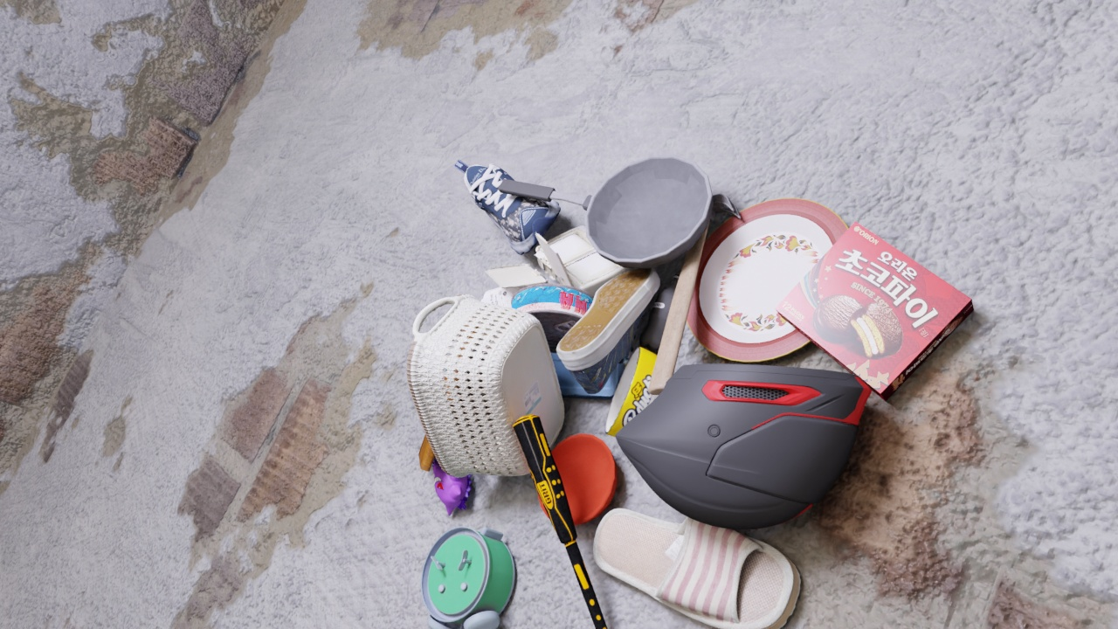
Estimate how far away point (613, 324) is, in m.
1.02
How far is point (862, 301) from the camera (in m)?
0.87
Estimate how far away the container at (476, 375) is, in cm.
107.6
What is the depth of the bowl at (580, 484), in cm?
104.5
